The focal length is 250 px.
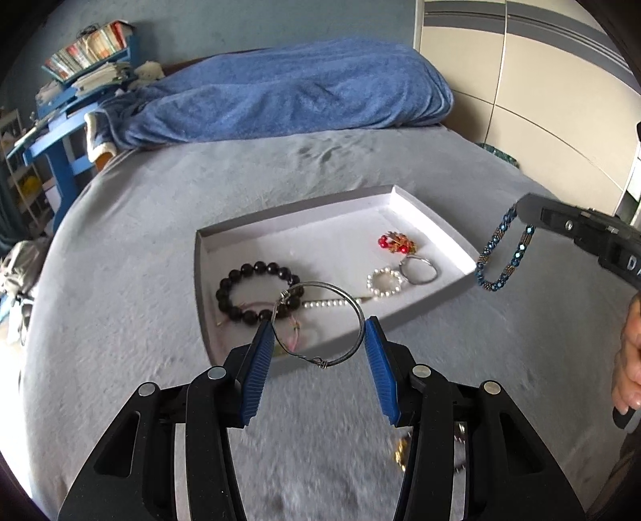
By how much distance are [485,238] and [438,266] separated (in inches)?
5.12

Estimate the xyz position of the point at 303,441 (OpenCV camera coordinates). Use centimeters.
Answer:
(-1.3, 13.3, 15.1)

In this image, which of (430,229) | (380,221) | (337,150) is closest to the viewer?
(430,229)

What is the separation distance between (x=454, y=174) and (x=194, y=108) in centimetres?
80.2

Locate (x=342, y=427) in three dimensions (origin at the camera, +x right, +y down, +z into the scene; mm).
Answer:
(17, 124, 159)

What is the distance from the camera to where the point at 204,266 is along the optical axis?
0.837 feet

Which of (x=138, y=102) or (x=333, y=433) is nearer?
(x=333, y=433)

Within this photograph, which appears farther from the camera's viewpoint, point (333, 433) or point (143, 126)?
point (143, 126)

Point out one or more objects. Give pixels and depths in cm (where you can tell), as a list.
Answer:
- pearl ring [384, 281]
- white tray [433, 230]: 30.7 cm
- rumpled blue blanket [289, 92]: 66.3 cm
- silver ring [419, 269]
- pearl strand [329, 303]
- wardrobe [540, 92]

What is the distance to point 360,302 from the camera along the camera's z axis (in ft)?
0.795

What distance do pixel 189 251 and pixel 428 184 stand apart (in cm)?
44.0

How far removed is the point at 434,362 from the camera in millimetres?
195

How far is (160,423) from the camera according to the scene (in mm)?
55

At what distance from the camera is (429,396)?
2.51 inches

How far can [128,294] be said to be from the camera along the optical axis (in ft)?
0.779

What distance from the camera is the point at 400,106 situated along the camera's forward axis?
2.306 feet

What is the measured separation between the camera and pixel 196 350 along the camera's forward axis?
7.85 inches

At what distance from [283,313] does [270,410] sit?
0.090m
